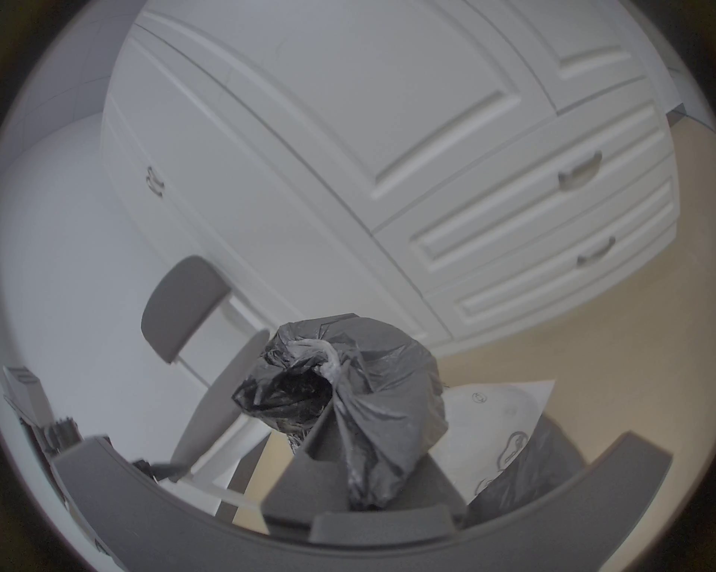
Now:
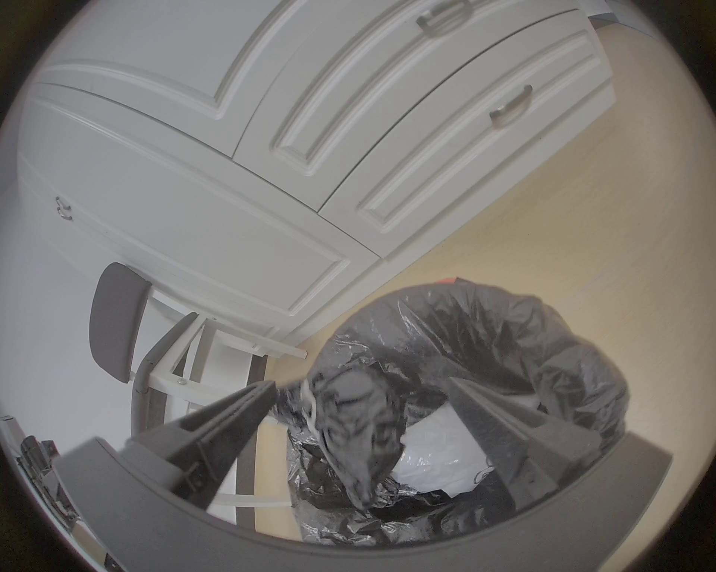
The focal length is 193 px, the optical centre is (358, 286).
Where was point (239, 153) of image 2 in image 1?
[380, 232]
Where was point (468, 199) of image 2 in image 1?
[537, 313]
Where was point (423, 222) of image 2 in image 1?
[498, 323]
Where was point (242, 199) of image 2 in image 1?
[365, 265]
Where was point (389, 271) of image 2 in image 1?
[454, 349]
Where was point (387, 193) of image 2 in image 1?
[481, 297]
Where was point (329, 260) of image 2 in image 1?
[411, 330]
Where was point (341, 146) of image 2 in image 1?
[465, 257]
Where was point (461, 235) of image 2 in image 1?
[522, 338]
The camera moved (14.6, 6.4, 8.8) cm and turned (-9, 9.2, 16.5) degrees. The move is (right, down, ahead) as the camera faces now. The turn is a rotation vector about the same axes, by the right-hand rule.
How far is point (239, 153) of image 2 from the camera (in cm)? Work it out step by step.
Match in image 1: (380, 232)
Lens distortion: too large to triangulate
Depth ≈ 25.0 cm
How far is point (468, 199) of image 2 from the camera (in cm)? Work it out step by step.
Match in image 1: (537, 313)
Lens distortion: too large to triangulate
Depth ≈ 34.8 cm
